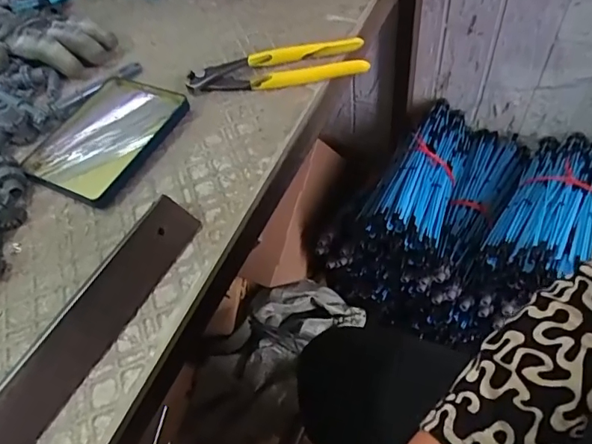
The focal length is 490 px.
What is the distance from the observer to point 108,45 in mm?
493

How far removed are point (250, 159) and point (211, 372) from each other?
23.51 inches

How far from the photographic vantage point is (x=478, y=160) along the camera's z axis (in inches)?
33.12

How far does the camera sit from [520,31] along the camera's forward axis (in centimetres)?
71.5

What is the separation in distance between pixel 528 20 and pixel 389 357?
0.517 m

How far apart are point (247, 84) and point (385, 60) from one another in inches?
17.95

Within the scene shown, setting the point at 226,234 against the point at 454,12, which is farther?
the point at 454,12

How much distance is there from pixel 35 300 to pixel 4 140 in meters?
0.175

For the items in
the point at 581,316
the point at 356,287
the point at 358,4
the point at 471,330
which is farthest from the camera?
the point at 356,287

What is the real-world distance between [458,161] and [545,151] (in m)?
0.135

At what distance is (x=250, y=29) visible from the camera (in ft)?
1.656

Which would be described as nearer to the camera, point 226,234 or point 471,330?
point 226,234

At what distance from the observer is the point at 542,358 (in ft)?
0.972

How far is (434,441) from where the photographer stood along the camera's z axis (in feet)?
0.942

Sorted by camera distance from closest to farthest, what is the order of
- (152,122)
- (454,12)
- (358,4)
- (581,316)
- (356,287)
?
1. (581,316)
2. (152,122)
3. (358,4)
4. (454,12)
5. (356,287)

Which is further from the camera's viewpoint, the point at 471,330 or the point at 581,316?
the point at 471,330

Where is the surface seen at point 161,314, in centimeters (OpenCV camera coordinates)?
(-9.1, 6.3, 32.9)

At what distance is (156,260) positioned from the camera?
34.6 centimetres

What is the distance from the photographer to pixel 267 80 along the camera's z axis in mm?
436

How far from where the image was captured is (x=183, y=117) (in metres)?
0.436

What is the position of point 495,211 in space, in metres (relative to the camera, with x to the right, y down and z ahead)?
(0.315, -0.016, 0.767)

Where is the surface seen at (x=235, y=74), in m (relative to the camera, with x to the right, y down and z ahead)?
(-0.058, -0.142, 0.465)

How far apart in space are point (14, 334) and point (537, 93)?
0.790 metres
